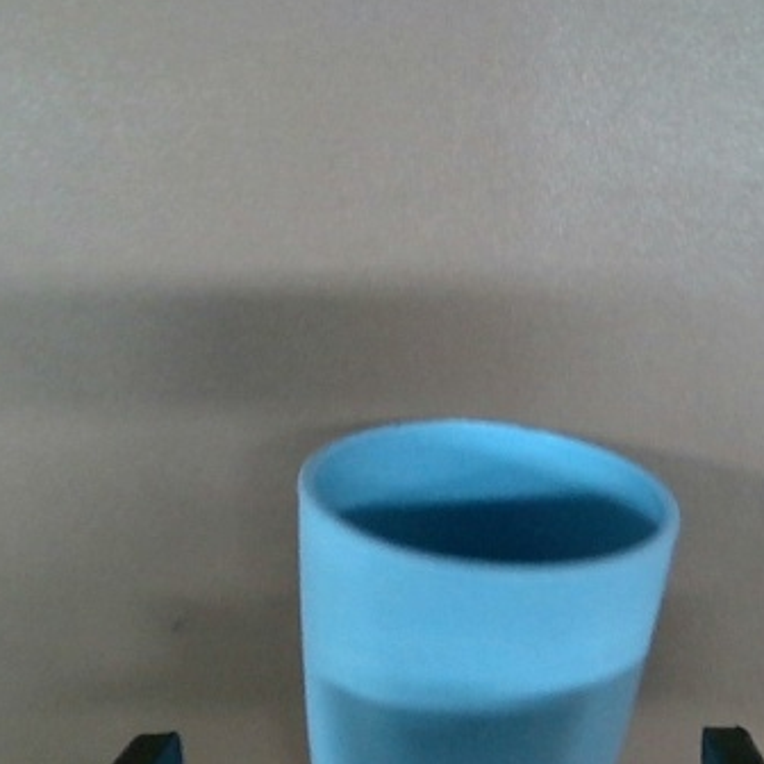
For the tool tip to get to the cup at (483, 655), move it one centimetre to the right, two centimetres up and one centimetre back.
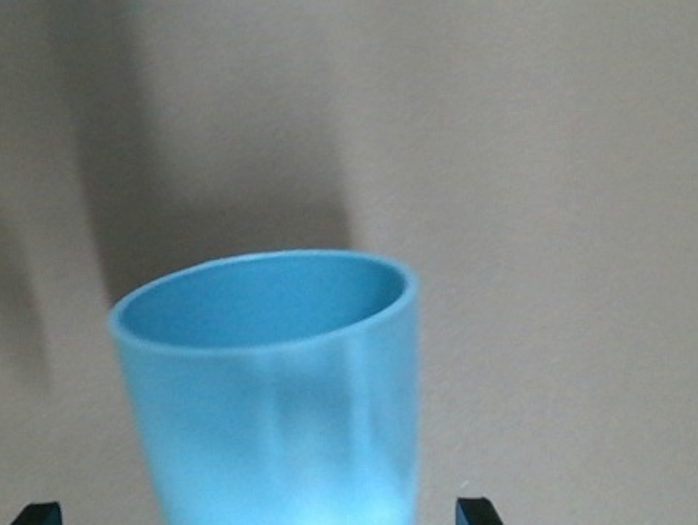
For the tool tip to get to the cup at (277, 439), move it zero centimetres to the right, three centimetres up and two centimetres back.
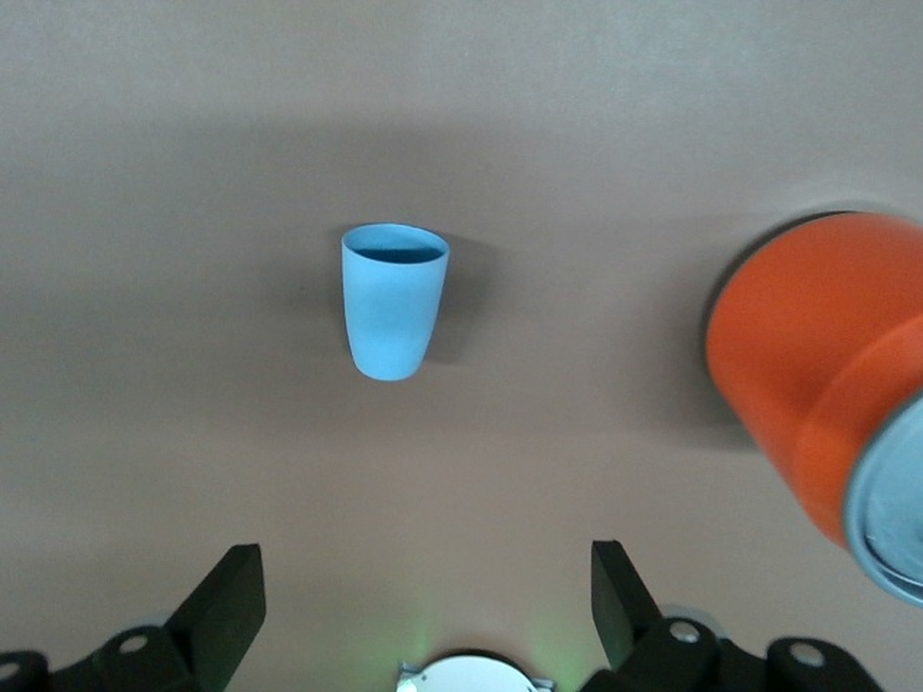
For the tool tip to get to the cup at (392, 303), move it four centimetres to the left, six centimetres up and twenty-four centimetres forward.
